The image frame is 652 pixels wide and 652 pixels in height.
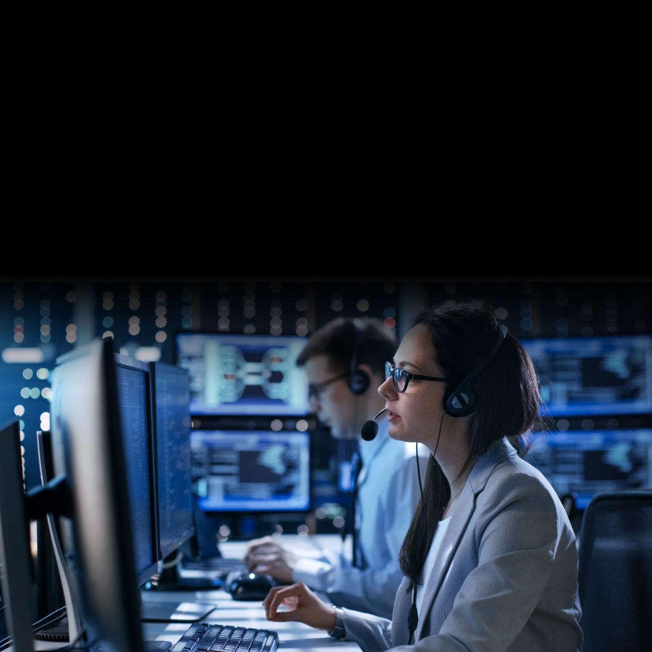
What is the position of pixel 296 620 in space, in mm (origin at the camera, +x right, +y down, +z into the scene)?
(-56, 568, 1201)

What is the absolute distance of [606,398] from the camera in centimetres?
241

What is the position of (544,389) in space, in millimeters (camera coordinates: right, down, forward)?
(834, 241, 2373)

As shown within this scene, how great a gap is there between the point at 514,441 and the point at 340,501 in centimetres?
143

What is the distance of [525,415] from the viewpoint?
1.14m

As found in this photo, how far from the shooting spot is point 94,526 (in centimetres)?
67

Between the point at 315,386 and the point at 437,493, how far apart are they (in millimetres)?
901

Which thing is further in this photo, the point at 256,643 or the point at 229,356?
the point at 229,356

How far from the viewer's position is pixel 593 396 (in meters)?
2.40

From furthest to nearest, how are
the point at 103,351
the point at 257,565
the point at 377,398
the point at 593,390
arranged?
the point at 593,390, the point at 377,398, the point at 257,565, the point at 103,351

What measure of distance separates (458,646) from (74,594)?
1.90ft

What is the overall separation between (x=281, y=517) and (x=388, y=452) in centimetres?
88

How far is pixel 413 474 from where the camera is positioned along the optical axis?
1.65 metres

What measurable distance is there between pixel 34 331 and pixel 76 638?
190 centimetres

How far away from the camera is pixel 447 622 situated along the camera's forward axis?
0.88m

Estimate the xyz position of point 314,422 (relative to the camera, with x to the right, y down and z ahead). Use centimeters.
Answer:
(-4, 37, 237)

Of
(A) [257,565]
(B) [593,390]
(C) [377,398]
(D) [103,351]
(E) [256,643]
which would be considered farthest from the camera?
(B) [593,390]

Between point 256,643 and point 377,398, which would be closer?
point 256,643

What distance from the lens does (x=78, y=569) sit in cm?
72

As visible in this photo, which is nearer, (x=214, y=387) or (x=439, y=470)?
(x=439, y=470)

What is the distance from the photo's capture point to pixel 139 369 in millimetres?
1180

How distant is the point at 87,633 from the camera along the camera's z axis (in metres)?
0.77

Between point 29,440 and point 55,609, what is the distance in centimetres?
34
